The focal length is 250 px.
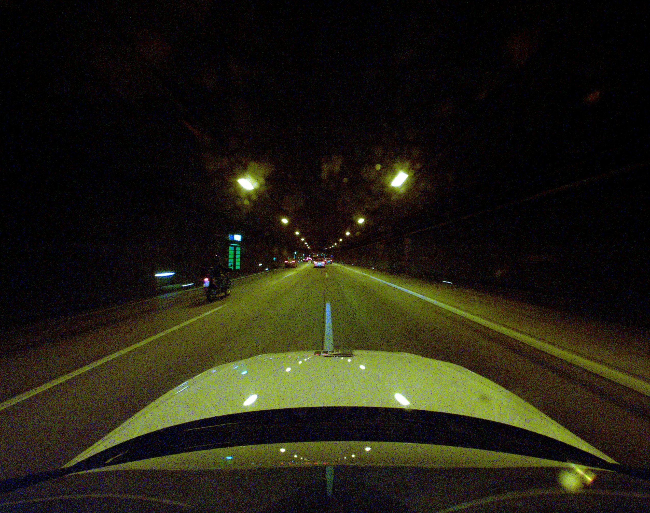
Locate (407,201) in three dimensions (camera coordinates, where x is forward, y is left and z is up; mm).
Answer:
(14779, -4990, 3284)

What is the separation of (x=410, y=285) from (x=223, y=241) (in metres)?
15.5

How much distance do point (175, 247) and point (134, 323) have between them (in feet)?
30.0

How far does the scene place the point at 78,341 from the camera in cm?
499

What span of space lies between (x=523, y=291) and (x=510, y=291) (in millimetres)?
400

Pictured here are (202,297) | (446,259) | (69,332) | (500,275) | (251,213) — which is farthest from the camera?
(251,213)

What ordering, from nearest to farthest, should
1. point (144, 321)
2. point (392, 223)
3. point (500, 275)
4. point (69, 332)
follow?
point (69, 332) → point (144, 321) → point (500, 275) → point (392, 223)

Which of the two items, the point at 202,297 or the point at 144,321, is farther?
the point at 202,297

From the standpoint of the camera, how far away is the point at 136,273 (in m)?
11.4

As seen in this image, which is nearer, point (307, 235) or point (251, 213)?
point (251, 213)

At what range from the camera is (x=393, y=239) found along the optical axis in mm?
27249

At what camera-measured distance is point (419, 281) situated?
14.6 meters

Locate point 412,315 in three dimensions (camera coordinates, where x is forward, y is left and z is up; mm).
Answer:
(6292, -2253, -1493)

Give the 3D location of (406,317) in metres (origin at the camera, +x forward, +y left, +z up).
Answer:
(6.04, -2.00, -1.48)

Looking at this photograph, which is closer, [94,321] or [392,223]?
[94,321]

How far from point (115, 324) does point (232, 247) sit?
17827mm

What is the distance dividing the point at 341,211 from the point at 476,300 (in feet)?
39.8

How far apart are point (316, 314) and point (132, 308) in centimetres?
636

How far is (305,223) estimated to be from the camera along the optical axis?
25.5 m

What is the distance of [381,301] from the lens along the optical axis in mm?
8399

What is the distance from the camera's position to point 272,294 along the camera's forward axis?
1077 centimetres

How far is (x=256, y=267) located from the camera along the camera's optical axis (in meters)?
31.6

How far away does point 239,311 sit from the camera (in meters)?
7.34
